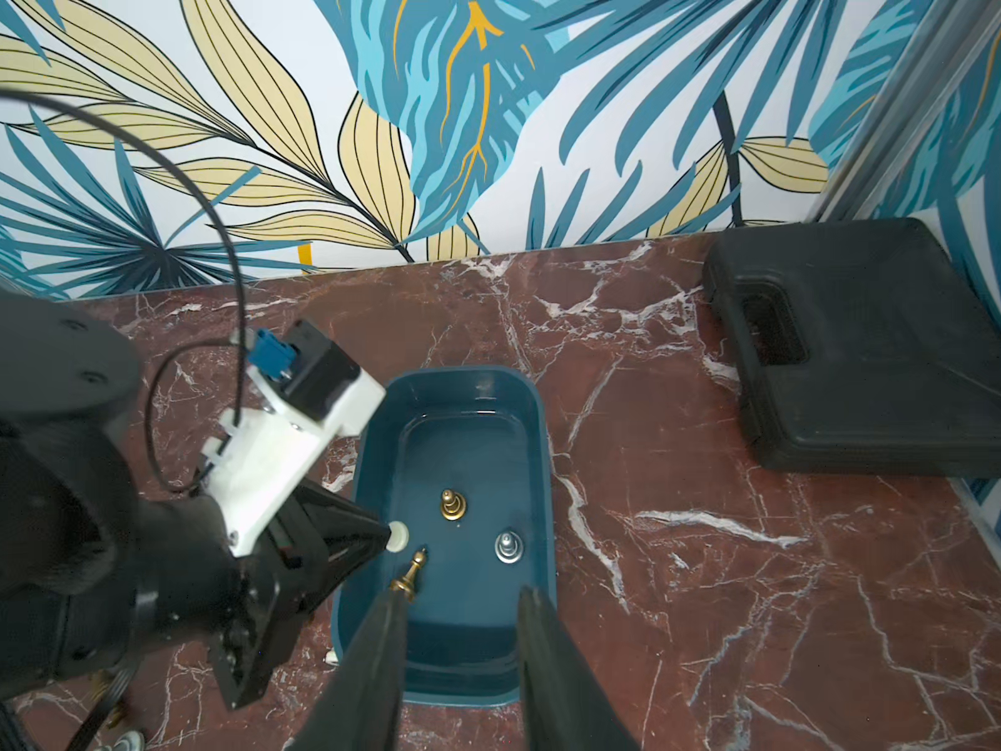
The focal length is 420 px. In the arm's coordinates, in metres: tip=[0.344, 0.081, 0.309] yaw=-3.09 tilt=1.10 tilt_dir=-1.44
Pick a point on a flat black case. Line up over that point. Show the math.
Flat black case: pixel (875, 350)
Spot straight below the gripper: (516, 673)
Error right in the image: about 0.315 m
Error up in the image: about 0.205 m
Image right, in the arm's axes = (cos(yaw), sin(yaw)) = (cos(-3.09), sin(-3.09)) = (-0.999, -0.052)
Image up, in the arm's axes = (-sin(yaw), cos(yaw)) = (0.052, -0.999)
Move = error right * image right + error up * image up = 0.315 * (-0.999, -0.052) + 0.205 * (0.052, -0.999) = (-0.304, -0.221) m
Goal = tip + move = (0.344, 0.081) + (-0.304, -0.221) = (0.040, -0.140) m
Distance to move = sqrt((-0.304)^2 + (-0.221)^2) = 0.376 m
Lined up to begin with (within 0.02 m)? 0.376 >= 0.02, so no
